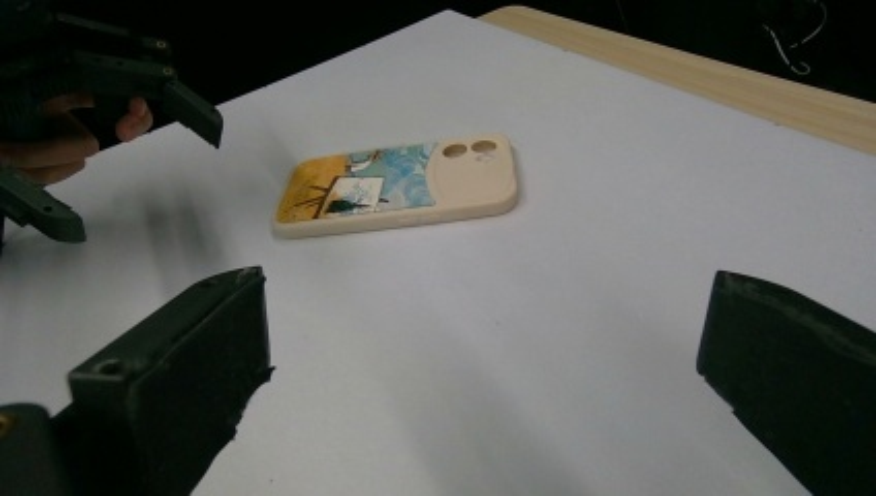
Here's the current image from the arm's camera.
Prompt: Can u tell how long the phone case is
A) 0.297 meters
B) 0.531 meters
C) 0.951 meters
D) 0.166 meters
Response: D)

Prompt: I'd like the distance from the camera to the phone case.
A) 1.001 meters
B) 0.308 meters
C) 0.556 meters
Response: B)

